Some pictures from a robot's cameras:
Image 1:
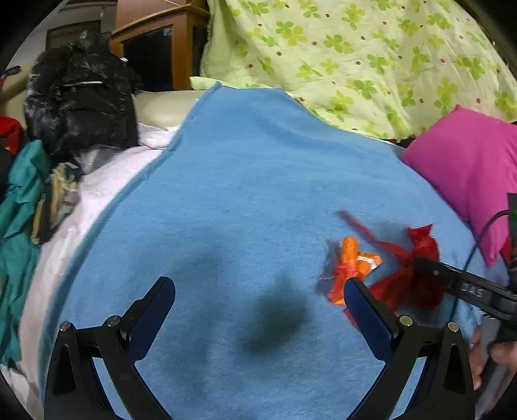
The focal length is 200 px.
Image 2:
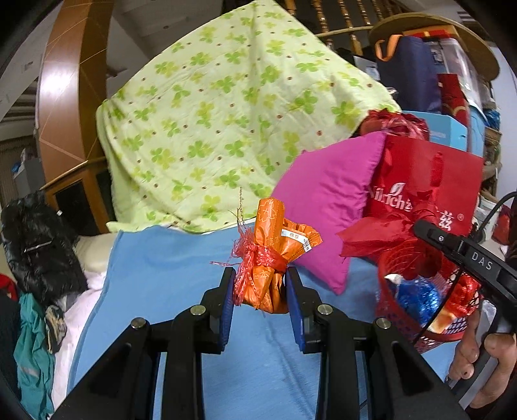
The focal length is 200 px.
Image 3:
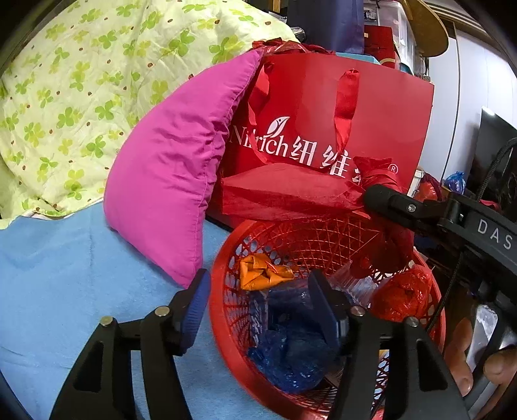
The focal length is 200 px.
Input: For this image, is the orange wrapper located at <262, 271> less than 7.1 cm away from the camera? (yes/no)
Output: No.
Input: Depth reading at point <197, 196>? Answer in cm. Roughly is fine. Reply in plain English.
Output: The distance from the camera to point <197, 196> is 26 cm.
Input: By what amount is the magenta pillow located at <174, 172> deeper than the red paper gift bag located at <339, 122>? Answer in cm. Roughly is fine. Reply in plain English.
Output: The camera's distance to the magenta pillow located at <174, 172> is greater than its distance to the red paper gift bag located at <339, 122> by 4 cm.
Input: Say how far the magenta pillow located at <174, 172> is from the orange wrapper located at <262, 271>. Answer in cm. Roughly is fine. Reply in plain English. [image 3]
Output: The segment joining the magenta pillow located at <174, 172> and the orange wrapper located at <262, 271> has a length of 18 cm.
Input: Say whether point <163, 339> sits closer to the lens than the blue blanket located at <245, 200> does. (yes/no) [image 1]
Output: Yes.
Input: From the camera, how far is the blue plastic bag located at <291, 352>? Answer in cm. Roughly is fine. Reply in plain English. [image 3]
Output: The blue plastic bag located at <291, 352> is at a depth of 13 cm.
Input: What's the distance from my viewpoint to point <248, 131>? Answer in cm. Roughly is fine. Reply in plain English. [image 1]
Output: Seen from the camera, point <248, 131> lies at a depth of 39 cm.
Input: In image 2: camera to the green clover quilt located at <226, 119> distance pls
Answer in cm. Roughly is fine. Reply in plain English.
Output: The green clover quilt located at <226, 119> lies at roughly 94 cm from the camera.
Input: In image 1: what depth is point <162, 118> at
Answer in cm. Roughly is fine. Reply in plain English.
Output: Relative to the camera, point <162, 118> sits at a depth of 45 cm.
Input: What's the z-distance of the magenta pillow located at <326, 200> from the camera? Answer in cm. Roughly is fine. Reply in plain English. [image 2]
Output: The distance from the camera to the magenta pillow located at <326, 200> is 43 cm.
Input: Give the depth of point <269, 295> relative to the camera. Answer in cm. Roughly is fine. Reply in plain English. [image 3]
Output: The camera's distance to point <269, 295> comes out to 16 cm.
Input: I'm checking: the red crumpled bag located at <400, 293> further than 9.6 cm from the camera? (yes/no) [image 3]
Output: Yes.
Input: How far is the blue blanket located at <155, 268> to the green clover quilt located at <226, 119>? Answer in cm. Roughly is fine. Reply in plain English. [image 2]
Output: From the blue blanket located at <155, 268> to the green clover quilt located at <226, 119> it is 80 cm.
